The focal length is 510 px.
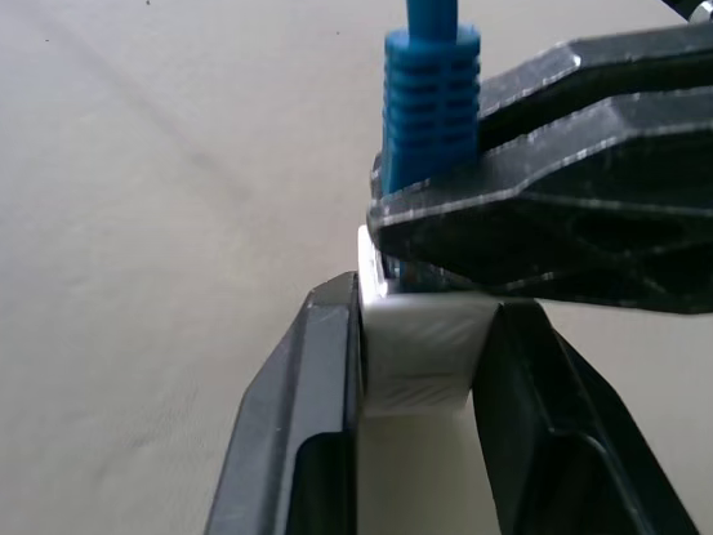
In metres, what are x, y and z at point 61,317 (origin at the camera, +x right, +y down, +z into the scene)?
(-0.052, 0.009, 0.090)

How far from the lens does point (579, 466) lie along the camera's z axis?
2.38 inches

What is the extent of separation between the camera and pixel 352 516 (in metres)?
0.065

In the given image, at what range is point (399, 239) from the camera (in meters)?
0.063

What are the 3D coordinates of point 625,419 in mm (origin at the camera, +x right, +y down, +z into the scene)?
(34, 19, 62)

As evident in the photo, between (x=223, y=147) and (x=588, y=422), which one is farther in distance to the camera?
(x=223, y=147)

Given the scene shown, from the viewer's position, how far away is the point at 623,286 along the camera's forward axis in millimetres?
65

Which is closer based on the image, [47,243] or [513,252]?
[513,252]

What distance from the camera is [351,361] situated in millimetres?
68

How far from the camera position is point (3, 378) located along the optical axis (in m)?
0.082

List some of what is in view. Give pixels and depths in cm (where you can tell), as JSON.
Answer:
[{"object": "thin light-blue cable", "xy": [429, 31]}, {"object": "tiny white plastic coupler", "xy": [418, 346], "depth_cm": 7.9}]

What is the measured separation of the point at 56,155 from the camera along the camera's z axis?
0.353 feet

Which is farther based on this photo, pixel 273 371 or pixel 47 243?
pixel 47 243

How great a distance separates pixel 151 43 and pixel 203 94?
2.2cm

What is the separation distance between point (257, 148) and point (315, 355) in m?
0.079

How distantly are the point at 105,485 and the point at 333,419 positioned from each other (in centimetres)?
4.3

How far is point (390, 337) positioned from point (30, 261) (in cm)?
6.8

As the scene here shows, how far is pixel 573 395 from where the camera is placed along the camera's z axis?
0.206 feet
